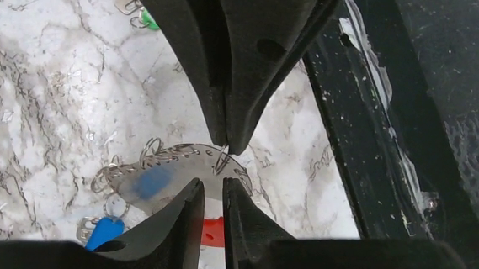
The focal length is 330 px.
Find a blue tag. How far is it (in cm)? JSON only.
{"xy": [109, 229], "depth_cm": 26.8}
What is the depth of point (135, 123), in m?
0.292
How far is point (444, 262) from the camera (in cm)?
3.2
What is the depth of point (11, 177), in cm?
26.6
